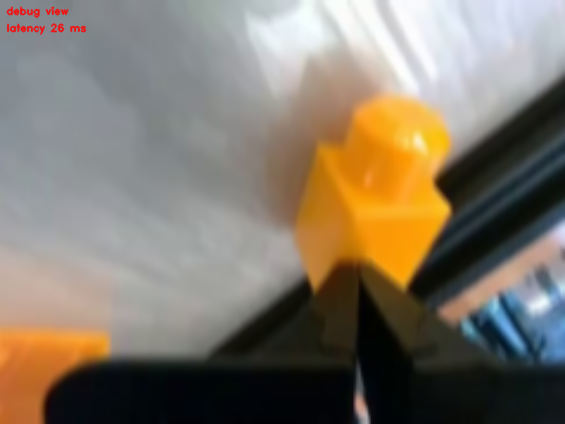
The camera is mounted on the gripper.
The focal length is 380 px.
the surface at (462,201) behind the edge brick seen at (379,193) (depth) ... 4.1 cm
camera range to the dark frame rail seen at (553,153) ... 13.6 cm
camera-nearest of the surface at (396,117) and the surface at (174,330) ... The surface at (396,117)
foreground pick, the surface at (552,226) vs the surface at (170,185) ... The surface at (170,185)
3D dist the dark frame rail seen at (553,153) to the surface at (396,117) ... 8.5 cm
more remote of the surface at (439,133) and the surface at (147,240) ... The surface at (147,240)
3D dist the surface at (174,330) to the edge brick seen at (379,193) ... 10.1 cm
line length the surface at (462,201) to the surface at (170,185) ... 10.4 cm
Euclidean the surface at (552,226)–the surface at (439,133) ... 11.9 cm
